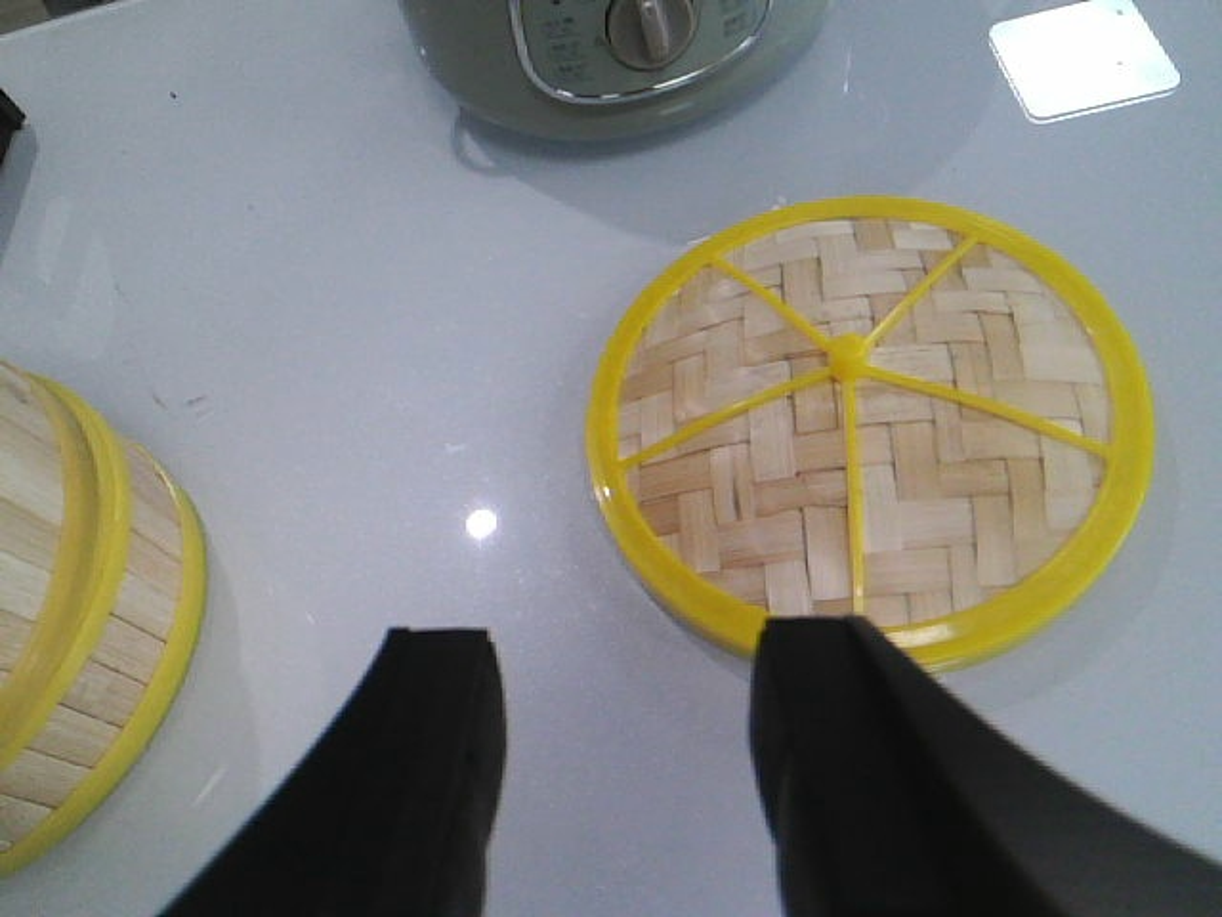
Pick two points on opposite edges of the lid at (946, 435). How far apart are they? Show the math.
Actual size ≈ 21.7 cm
Opposite edges: (588, 406), (1151, 453)
Size in the image = √((1151 − 588)² + (453 − 406)²) = 565 px
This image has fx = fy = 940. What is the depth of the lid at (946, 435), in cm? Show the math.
Distance from the camera = focal length × actual size ÷ size in the image = 940 × 21.7 ÷ 565 = 36.1 cm
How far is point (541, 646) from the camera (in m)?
0.38
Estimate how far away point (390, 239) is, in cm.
52.0
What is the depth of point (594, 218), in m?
0.50
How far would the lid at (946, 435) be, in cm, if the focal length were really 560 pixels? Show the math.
Distance from the camera = focal length × actual size ÷ size in the image = 560 × 21.7 ÷ 565 = 21.5 cm
